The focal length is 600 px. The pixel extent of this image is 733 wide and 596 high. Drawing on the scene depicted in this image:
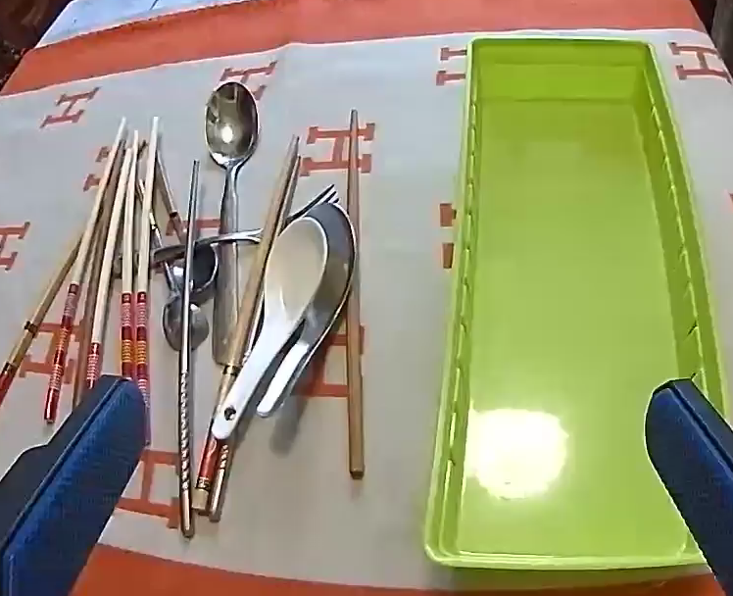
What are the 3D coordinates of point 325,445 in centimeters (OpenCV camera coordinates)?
(-1.9, 7.0, 28.0)

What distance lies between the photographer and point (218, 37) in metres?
0.478

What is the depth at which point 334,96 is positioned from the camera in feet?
1.331

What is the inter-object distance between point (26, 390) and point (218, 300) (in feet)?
0.452

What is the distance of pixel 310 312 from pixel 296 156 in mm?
125

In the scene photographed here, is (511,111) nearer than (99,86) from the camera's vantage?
Yes

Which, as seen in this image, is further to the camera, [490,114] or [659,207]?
[490,114]

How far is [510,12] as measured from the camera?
42.8cm

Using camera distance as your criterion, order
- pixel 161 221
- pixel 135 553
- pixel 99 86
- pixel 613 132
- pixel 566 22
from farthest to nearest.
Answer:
pixel 99 86
pixel 566 22
pixel 161 221
pixel 613 132
pixel 135 553

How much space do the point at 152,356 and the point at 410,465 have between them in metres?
0.155

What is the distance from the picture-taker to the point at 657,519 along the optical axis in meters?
0.228

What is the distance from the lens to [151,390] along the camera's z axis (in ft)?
1.022

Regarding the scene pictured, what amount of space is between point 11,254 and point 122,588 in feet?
0.850

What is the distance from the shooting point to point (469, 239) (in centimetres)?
29.1

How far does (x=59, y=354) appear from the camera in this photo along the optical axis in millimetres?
329

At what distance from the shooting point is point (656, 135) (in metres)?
0.307

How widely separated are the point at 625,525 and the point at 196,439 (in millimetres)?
207

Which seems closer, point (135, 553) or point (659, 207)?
point (135, 553)

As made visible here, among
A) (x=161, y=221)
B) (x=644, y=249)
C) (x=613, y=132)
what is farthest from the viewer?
(x=161, y=221)

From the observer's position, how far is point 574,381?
27.0cm

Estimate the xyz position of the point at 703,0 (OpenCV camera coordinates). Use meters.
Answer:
(0.637, -0.545, 0.902)

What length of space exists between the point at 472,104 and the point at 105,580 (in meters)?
0.323

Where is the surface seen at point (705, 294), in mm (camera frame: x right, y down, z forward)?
(147, 2, 233)
